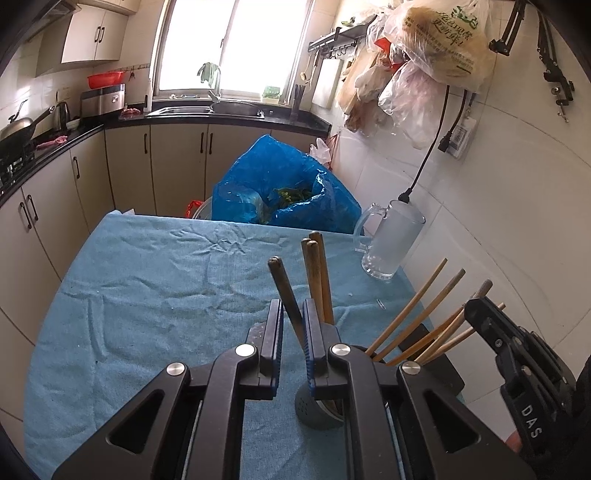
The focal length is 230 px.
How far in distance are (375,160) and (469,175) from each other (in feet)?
1.44

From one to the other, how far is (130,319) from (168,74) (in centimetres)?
198.0

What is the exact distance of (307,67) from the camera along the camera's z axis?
126.8 cm

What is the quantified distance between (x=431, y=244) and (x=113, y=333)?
0.70m

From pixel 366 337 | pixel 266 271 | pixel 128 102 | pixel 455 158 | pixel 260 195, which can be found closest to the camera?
pixel 366 337

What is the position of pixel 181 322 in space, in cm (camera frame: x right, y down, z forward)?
(-15.7, 10.6, 27.9)

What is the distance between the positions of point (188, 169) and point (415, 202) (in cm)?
124.4

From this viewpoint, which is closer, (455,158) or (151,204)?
(455,158)

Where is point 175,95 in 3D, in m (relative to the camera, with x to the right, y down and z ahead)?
(-0.965, -1.240, 1.362)

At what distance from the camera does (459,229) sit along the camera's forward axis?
0.44 meters

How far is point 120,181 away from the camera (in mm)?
1157

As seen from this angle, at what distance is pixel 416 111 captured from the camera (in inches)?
18.54

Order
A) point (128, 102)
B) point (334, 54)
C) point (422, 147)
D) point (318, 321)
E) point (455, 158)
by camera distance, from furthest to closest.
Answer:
point (128, 102) → point (334, 54) → point (422, 147) → point (455, 158) → point (318, 321)

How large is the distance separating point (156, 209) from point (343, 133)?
130.3 centimetres

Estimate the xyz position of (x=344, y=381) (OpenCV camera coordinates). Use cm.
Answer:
(1.7, 4.4, 6.4)

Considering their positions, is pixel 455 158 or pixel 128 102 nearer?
pixel 455 158

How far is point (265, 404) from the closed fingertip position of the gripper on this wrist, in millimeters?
185

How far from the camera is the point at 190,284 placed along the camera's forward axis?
1.094ft

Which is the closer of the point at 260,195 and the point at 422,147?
the point at 422,147

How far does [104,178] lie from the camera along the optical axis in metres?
1.06

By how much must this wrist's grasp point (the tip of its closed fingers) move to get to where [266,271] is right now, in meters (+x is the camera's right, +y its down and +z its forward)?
(-0.047, 0.008, 0.265)

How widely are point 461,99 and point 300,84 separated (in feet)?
4.44

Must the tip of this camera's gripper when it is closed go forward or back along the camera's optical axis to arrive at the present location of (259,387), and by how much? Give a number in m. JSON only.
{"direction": "back", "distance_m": 0.067}

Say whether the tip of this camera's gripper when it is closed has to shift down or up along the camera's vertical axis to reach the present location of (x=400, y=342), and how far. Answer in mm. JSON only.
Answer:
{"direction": "down", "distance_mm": 58}

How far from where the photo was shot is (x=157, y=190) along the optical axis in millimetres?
1275

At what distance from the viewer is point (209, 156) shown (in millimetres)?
1207

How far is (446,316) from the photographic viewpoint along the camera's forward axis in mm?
453
